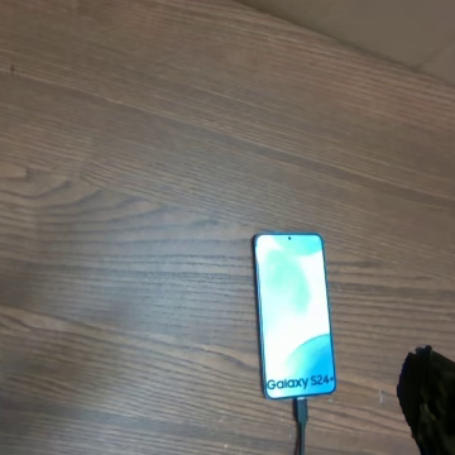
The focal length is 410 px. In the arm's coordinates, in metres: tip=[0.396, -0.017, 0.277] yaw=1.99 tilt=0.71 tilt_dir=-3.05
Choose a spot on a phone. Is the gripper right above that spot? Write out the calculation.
Phone: pixel (297, 362)
Where the gripper would land: (102, 329)
Gap right in the image ≈ 0.184 m
Gap up in the image ≈ -0.031 m
Image right, in the arm's axes = (cos(yaw), sin(yaw)) = (cos(1.99), sin(1.99)) = (-0.407, 0.913)
Image up, in the arm's axes = (-sin(yaw), cos(yaw)) = (-0.913, -0.407)
Move = gap right · image right + gap up · image up = 0.184 · (-0.407, 0.913) + (-0.031) · (-0.913, -0.407) = (-0.047, 0.181) m
Target = tip + move = (0.396, -0.017) + (-0.047, 0.181) = (0.349, 0.164) m
Length of the move = √((-0.047)² + 0.181²) = 0.187 m
Lined up (within 0.02 m)? 0.187 ≥ 0.02, so no
